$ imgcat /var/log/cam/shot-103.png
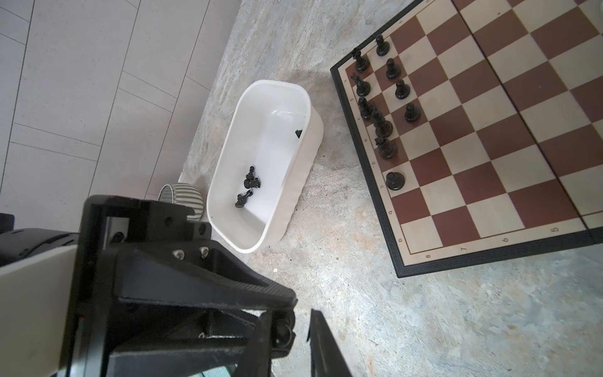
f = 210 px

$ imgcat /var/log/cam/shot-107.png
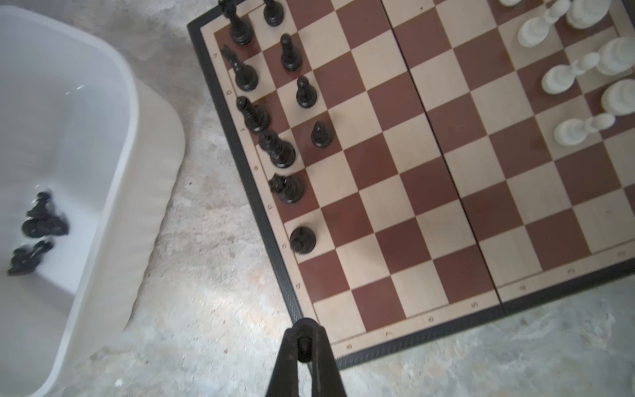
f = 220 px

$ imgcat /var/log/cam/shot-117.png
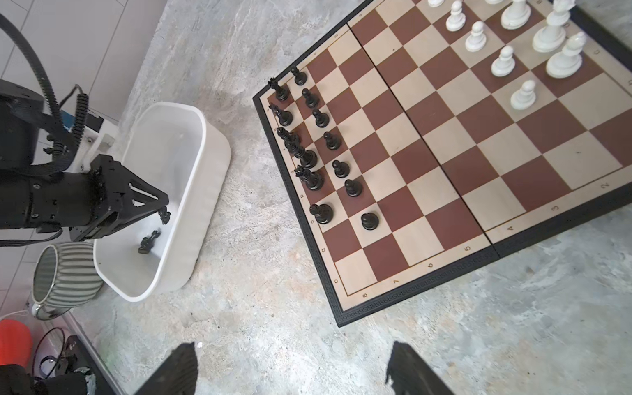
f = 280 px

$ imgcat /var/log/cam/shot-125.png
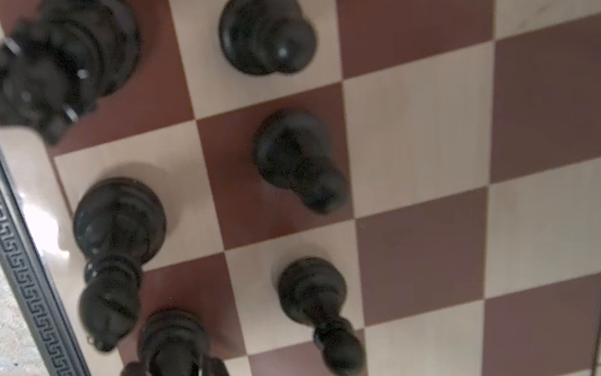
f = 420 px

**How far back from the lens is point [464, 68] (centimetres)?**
That's 9.9 centimetres.

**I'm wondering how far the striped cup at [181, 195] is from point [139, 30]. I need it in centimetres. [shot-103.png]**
Looks like 35.8 centimetres.

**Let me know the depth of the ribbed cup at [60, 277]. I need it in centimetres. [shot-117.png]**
Looks like 38.8 centimetres.

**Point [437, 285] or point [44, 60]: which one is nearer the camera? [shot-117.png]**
Point [437, 285] is the nearer one.

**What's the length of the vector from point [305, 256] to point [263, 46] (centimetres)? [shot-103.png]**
I'd say 41.4 centimetres.

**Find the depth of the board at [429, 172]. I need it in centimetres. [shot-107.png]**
That's 16.1 centimetres.

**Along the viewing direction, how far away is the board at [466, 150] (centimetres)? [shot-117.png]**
Estimated at 25.5 centimetres.

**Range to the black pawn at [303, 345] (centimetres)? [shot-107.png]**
Somewhere near 8.0 centimetres.

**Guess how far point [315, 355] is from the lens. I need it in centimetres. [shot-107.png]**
The camera is 7.3 centimetres from point [315, 355].

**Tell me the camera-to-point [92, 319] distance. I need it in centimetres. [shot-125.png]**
Approximately 6.0 centimetres.

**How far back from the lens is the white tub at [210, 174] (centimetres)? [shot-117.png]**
Approximately 34.9 centimetres.

